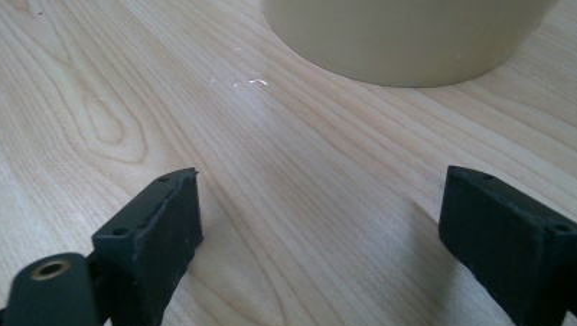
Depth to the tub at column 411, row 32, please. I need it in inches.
4.3 in.

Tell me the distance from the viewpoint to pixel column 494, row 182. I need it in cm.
7.3 cm.

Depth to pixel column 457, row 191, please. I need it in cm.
7.9 cm.

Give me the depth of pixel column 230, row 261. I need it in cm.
9.8 cm.

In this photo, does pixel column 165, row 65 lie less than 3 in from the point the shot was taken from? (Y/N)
N.

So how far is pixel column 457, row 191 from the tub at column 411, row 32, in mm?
61 mm.

